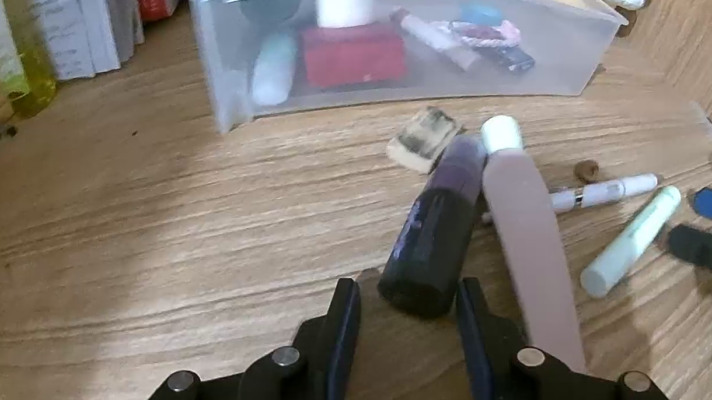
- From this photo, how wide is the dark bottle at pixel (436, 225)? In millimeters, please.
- Around 25 mm across.
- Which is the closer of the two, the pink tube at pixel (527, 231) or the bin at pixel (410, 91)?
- The pink tube, by the look of it.
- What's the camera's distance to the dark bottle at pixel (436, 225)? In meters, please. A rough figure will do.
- It's about 0.13 m away.
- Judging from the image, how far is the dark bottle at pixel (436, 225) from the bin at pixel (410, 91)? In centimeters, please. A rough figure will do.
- I'd say 10 cm.
